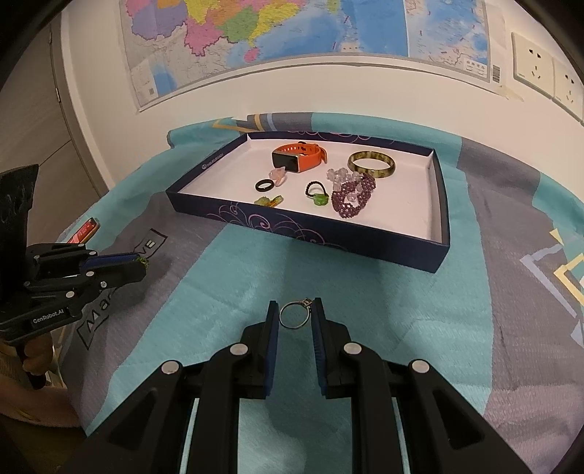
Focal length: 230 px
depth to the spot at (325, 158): 27 centimetres
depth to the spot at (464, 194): 21 centimetres
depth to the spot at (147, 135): 58 centimetres
